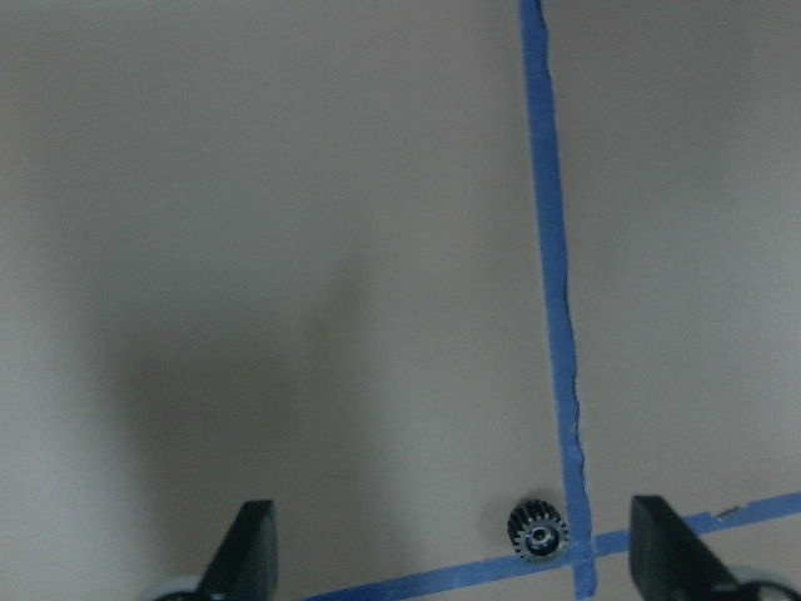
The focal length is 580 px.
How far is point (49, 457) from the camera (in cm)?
20.9
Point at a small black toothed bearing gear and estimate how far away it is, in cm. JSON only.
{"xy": [538, 531], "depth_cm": 22.6}
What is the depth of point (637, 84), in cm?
20.7
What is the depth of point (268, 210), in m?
0.203
